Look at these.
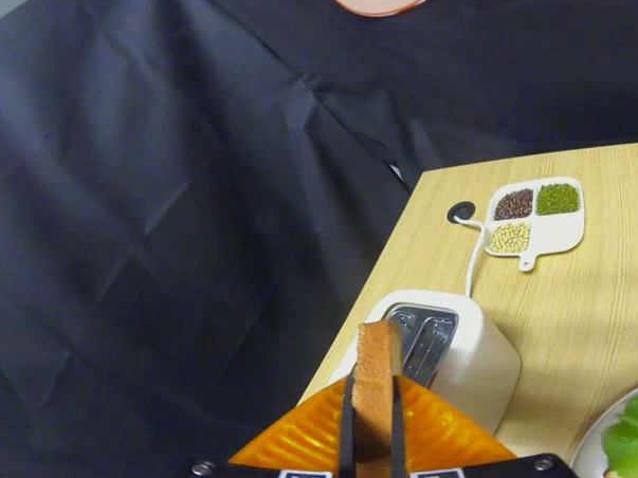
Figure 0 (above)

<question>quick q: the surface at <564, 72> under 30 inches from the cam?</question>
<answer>yes</answer>
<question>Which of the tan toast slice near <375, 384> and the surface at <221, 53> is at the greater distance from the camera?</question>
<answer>the surface at <221, 53></answer>
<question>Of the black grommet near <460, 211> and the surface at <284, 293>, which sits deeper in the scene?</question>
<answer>the surface at <284, 293></answer>
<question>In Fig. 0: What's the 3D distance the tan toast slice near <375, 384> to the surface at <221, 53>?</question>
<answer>38.8 inches</answer>
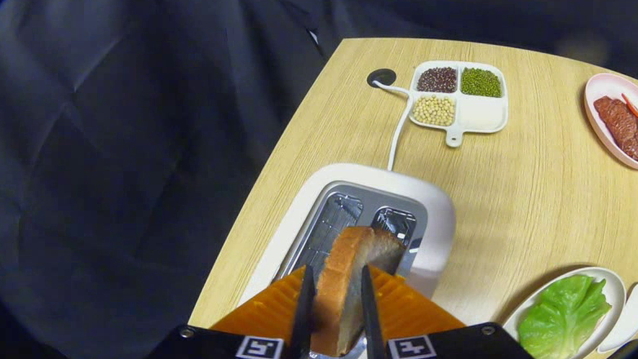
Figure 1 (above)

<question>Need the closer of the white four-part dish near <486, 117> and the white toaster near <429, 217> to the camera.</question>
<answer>the white toaster</answer>
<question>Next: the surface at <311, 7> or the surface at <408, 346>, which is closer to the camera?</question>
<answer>the surface at <408, 346></answer>
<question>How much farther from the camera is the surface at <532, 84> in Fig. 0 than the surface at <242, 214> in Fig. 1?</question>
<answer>3.4 inches</answer>
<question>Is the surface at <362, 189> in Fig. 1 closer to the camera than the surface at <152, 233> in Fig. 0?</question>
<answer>yes</answer>
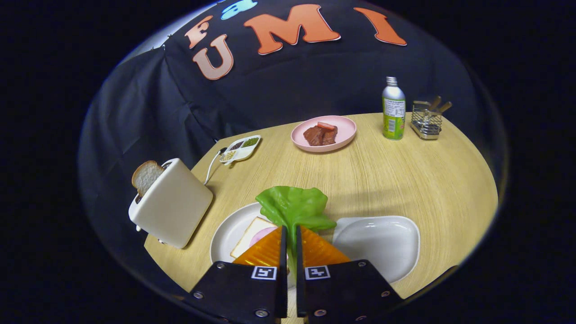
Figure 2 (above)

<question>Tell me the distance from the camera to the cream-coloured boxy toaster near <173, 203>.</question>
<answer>9.5 inches</answer>
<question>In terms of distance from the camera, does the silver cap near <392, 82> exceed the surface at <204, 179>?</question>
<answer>no</answer>
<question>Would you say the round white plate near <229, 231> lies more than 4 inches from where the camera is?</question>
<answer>yes</answer>
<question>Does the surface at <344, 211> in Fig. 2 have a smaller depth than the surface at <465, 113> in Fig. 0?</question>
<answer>yes</answer>
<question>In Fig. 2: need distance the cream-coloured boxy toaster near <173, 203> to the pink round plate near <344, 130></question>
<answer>20.4 inches</answer>
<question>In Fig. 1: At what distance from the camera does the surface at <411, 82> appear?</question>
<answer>16.1 inches</answer>
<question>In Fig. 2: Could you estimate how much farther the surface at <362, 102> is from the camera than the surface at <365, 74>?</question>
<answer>4.0 inches</answer>
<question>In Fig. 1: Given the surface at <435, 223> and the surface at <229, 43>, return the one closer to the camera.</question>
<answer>the surface at <435, 223></answer>
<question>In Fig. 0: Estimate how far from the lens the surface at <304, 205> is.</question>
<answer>37.7 inches</answer>
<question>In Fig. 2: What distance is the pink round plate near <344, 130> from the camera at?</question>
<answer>16.9 inches</answer>
